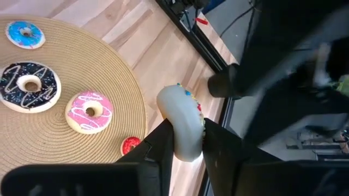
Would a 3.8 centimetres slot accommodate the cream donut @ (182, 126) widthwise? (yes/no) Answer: yes
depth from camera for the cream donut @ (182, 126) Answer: 3.6 inches
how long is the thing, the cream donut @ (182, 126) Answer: 1.7 inches
